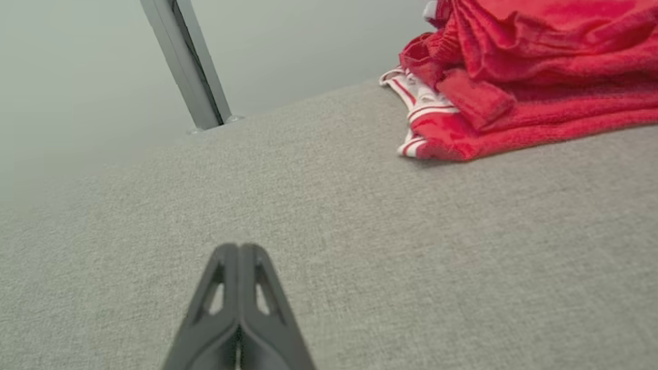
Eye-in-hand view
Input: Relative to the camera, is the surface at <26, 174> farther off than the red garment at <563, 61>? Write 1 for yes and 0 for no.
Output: 1
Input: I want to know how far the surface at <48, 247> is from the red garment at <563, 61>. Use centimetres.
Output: 35.2 centimetres.
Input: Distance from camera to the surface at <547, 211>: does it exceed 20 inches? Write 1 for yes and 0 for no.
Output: 0
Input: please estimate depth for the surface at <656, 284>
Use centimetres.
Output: 19.8 centimetres.
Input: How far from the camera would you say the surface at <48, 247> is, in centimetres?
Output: 29.7 centimetres.
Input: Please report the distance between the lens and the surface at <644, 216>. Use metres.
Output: 0.227 metres.
